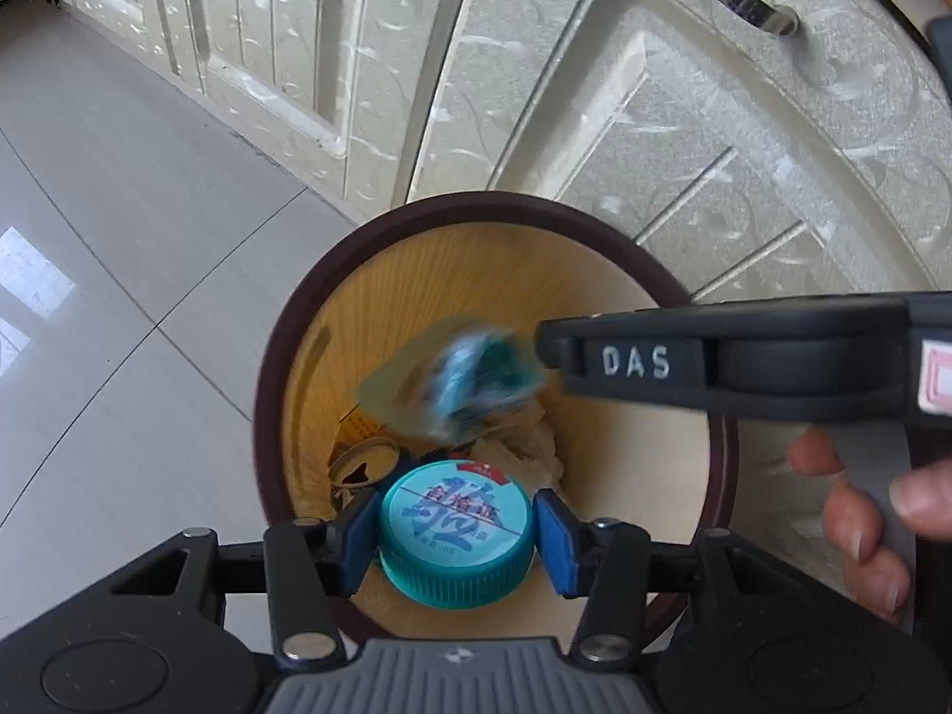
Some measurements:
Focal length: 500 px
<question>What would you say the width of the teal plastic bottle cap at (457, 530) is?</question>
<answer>It measures about 4.2 cm.</answer>
